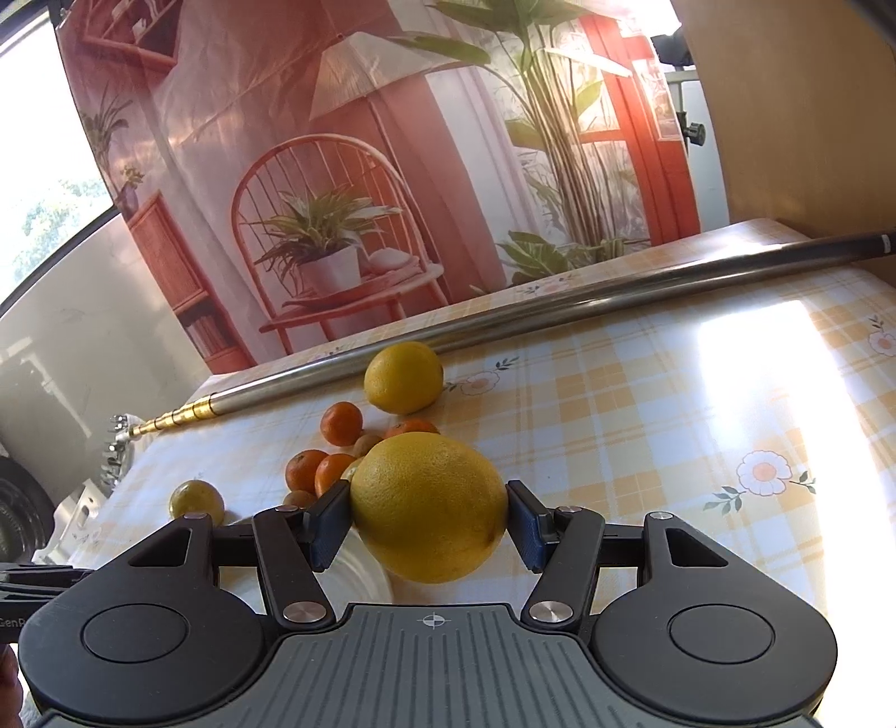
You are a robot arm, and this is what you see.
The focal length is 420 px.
**From the camera's view, to reach the orange at (x=340, y=423), which way must the pale round fruit at (x=194, y=496) travel horizontally?**
right

**The big lemon at (x=427, y=499) is where the pale round fruit at (x=194, y=496) has to end up. Which way does it move, left or right?**
right

**The big lemon at (x=427, y=499) narrower than 0.1 metres? Return a boolean.**
true

**Does the pale round fruit at (x=194, y=496) have to move farther from or closer to the camera to get to the big lemon at (x=427, y=499)?**
closer

**For the big lemon at (x=427, y=499) to reach the orange at (x=340, y=423), which depth direction relative to the camera is needed: farther or closer?**
farther

